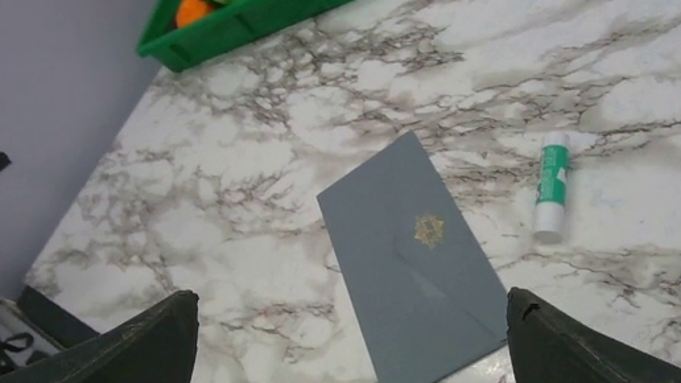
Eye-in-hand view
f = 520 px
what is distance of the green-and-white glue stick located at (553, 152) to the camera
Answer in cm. about 36.9 cm
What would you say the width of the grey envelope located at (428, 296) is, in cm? about 10.8 cm
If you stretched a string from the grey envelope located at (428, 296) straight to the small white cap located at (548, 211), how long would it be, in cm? about 10.4 cm
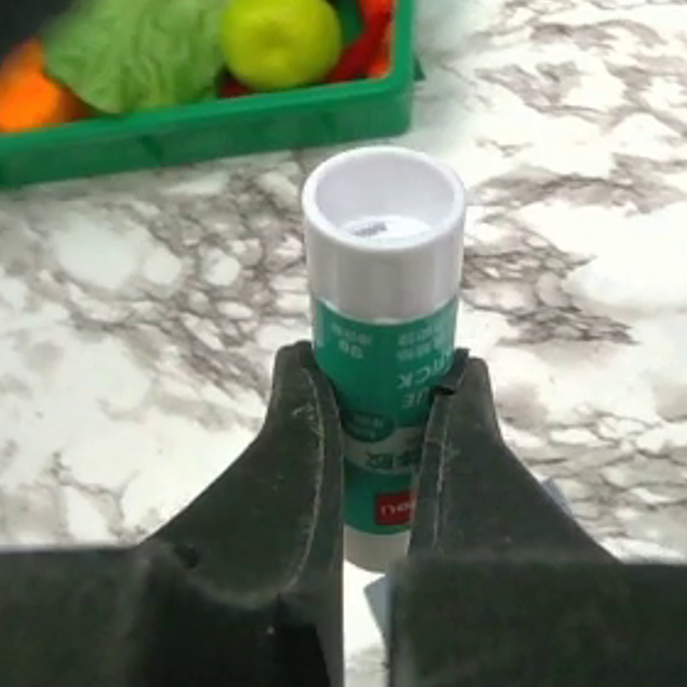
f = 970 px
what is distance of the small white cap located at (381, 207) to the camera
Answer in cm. about 11.7 cm
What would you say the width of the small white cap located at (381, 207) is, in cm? about 1.8 cm
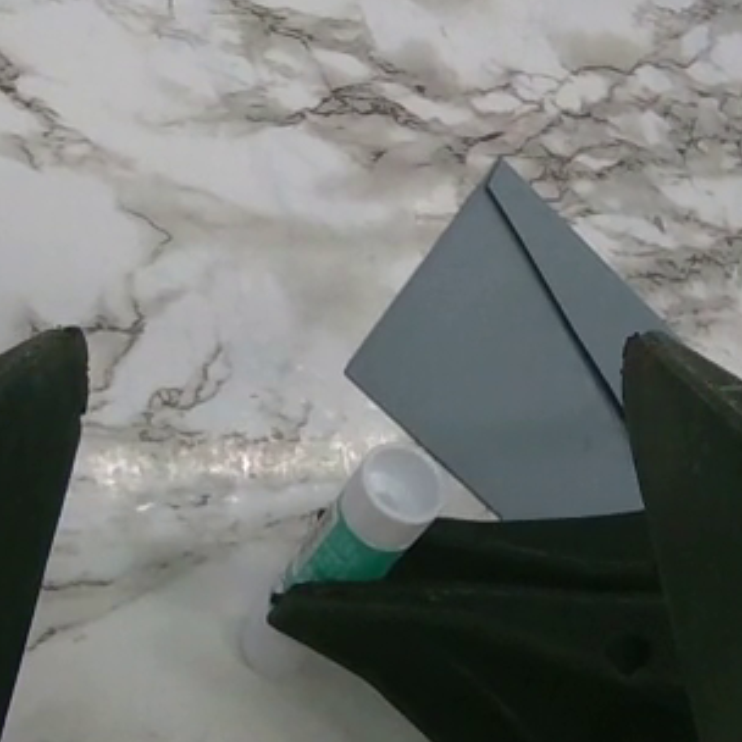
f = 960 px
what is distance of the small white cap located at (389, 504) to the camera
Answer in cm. about 19.8 cm
